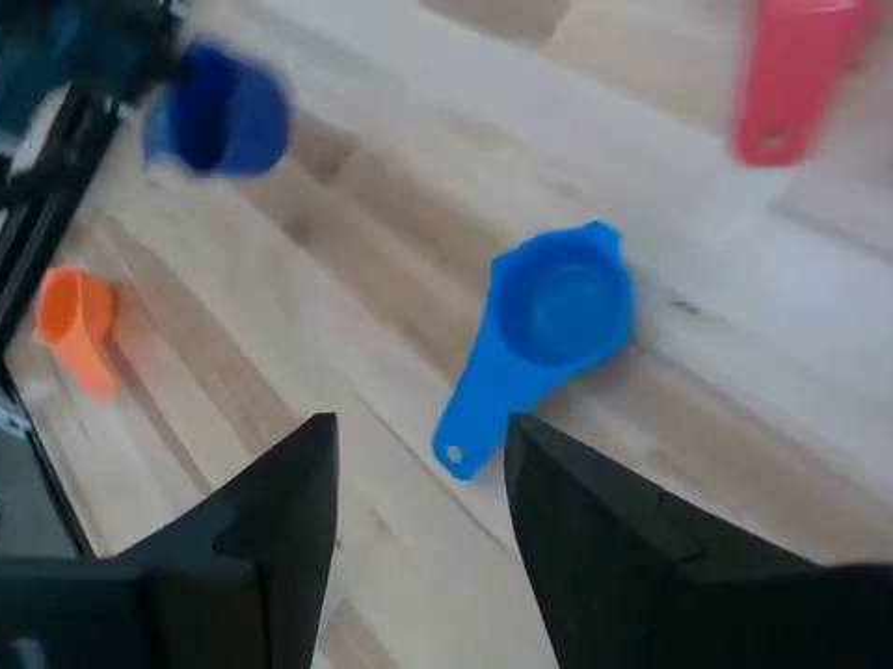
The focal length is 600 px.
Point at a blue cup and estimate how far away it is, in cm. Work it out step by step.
Location: (546, 335)
Edge pixels: (449, 398), (623, 246)
Span in the image = √((623 - 449)² + (398 - 246)²) = 231 px
Actual span ≈ 10.8 cm
Depth = focal length × actual span / span in the image = 600 × 10.8 / 231 = 28.1 cm
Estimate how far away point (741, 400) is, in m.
0.257
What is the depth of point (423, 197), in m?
0.368
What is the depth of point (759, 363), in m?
0.256
